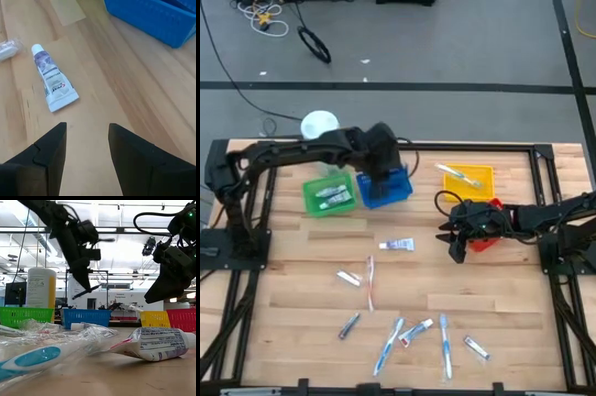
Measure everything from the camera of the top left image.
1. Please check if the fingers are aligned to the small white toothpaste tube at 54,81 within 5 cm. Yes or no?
yes
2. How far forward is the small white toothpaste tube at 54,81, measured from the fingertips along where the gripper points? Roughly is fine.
About 11 cm, forward only.
